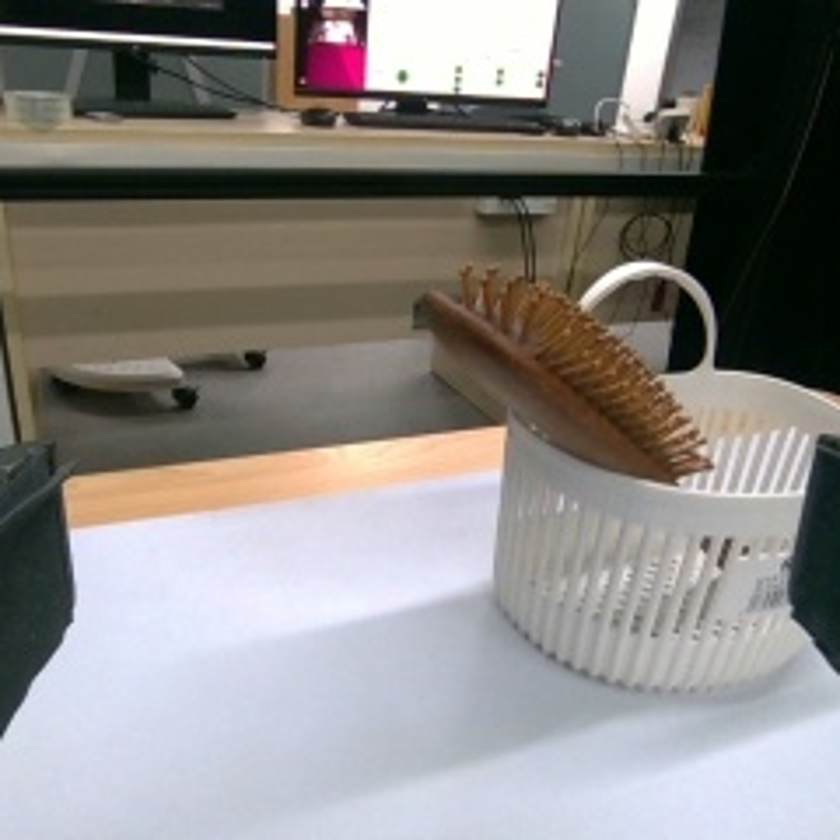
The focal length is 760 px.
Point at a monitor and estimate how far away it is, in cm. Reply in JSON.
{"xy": [421, 54], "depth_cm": 171.0}
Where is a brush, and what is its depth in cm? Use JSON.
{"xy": [554, 365], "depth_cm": 25.5}
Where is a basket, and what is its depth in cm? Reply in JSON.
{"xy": [642, 565], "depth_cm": 28.9}
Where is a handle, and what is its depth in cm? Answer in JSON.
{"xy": [642, 271], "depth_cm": 34.4}
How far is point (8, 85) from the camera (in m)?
1.93
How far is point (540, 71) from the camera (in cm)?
178.7
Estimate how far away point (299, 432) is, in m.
1.91
